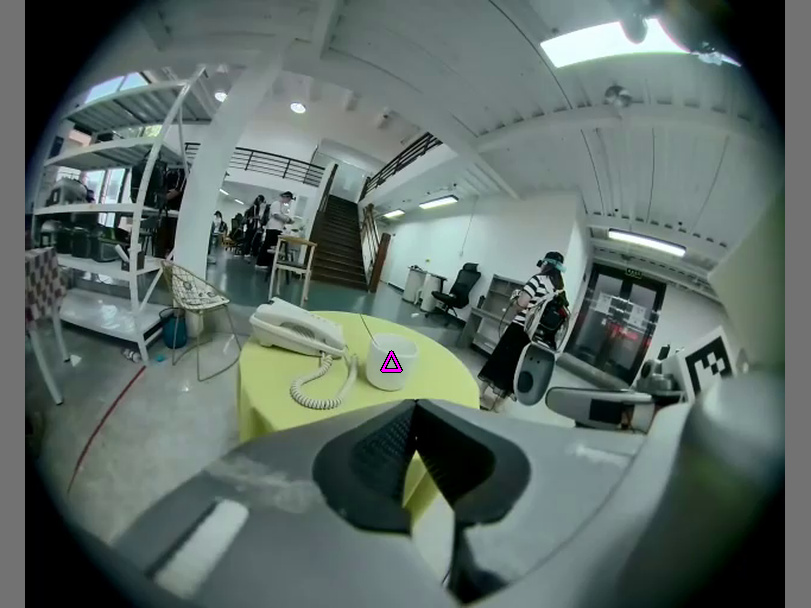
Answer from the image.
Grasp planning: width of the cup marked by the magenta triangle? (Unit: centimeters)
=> approximately 8.5 centimeters
